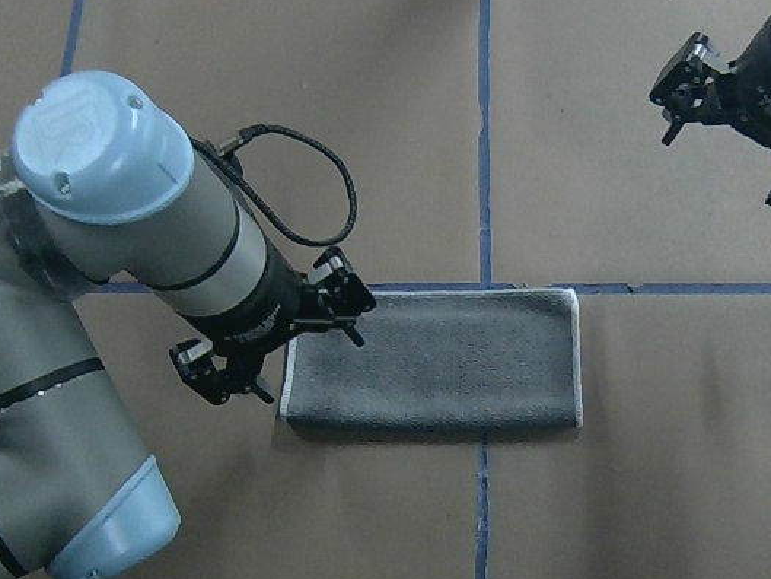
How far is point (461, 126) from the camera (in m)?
0.955
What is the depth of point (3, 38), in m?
0.985
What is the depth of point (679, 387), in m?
0.863
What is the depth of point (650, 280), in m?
0.898
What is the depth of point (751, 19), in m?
1.005
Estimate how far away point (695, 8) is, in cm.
101.5
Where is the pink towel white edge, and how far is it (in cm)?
(433, 358), 86.2 cm
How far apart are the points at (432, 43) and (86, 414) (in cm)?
59.1
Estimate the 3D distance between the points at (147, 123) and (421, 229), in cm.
42.7
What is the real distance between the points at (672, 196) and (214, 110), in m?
0.439
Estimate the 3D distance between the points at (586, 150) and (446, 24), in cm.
19.5
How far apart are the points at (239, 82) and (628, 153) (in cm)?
37.7
